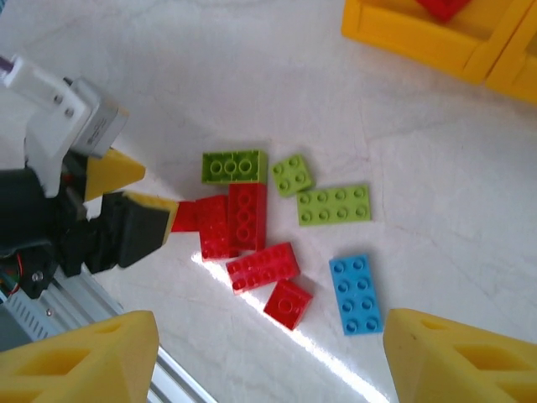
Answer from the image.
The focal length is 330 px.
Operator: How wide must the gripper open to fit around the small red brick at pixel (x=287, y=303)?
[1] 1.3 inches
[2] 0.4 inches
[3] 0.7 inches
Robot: 1
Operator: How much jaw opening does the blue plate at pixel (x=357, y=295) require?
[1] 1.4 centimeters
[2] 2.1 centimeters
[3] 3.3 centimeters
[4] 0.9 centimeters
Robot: 3
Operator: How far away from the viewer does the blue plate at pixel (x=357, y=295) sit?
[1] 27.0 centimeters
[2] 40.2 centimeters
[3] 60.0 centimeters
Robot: 1
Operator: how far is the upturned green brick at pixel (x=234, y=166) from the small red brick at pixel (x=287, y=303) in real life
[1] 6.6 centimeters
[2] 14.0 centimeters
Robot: 2
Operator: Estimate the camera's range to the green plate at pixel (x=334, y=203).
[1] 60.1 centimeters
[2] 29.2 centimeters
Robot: 2
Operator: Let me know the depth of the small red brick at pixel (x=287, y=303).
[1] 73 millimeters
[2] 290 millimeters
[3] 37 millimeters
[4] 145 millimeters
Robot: 2
